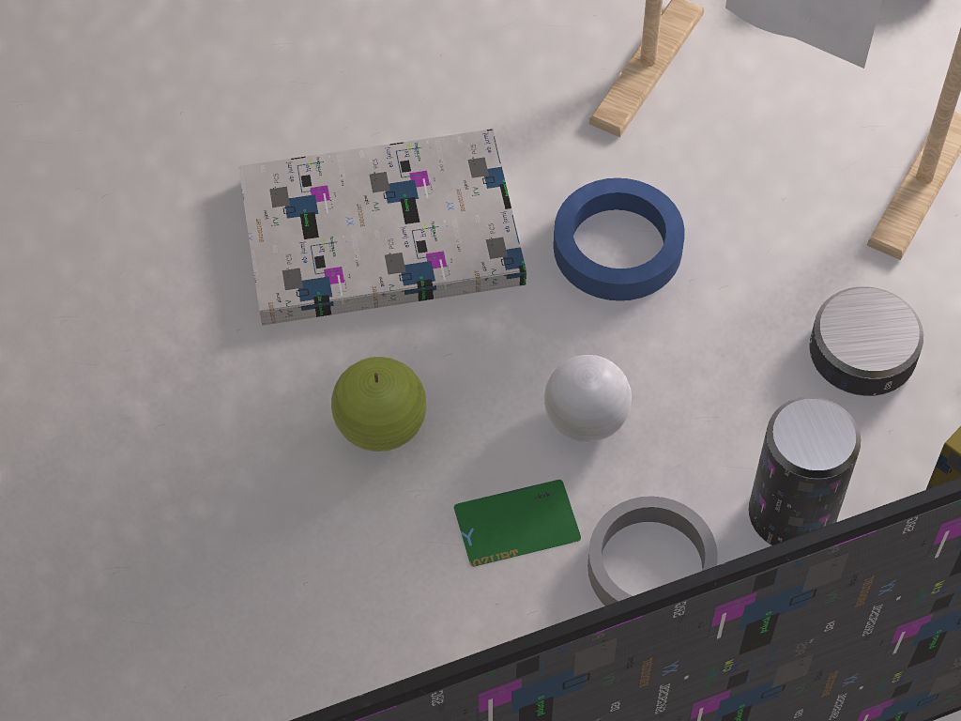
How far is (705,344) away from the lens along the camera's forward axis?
1.539 meters

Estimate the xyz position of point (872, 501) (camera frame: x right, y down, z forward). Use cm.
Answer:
(29.7, 10.7, 146.4)

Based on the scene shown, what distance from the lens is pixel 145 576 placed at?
1434mm

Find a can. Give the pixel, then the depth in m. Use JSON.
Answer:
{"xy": [866, 341], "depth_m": 1.498}

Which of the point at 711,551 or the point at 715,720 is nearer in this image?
the point at 715,720

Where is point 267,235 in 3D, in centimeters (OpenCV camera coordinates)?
(-17.3, -10.2, 157.4)

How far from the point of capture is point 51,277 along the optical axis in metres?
1.577

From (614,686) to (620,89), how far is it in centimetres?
77.1

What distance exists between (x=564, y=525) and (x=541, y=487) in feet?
0.118

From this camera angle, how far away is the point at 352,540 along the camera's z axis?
1.449 m

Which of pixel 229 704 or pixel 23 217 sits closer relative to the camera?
pixel 229 704

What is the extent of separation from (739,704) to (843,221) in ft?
1.984

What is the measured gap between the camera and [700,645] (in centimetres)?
100.5

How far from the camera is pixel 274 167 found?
5.283 ft

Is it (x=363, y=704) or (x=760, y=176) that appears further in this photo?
(x=760, y=176)

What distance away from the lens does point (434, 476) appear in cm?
147.8

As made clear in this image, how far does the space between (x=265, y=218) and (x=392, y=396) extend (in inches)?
9.06

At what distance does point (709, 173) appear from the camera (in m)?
1.629
